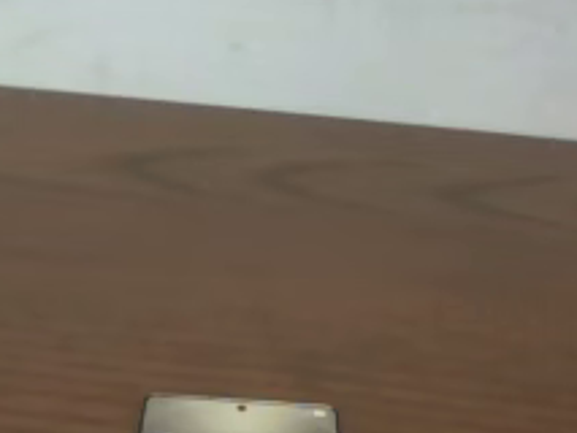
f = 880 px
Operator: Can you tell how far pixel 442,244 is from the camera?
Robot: Approximately 49 cm.
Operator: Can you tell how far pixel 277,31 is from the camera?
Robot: Approximately 60 cm.
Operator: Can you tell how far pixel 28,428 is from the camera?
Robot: Approximately 33 cm.
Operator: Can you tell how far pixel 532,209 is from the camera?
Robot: Approximately 55 cm.
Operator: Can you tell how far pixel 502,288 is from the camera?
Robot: Approximately 46 cm.
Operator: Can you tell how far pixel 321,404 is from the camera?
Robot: Approximately 36 cm.
